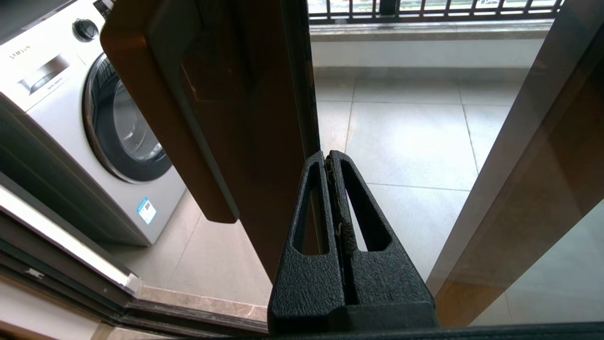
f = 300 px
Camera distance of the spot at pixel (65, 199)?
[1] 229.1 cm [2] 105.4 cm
2
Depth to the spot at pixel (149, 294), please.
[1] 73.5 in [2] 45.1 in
2
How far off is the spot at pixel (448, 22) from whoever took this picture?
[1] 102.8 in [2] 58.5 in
2
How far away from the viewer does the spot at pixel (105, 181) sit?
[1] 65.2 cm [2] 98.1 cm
2
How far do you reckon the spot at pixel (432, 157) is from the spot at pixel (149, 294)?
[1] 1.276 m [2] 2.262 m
1
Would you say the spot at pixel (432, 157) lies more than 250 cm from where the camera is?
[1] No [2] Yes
1
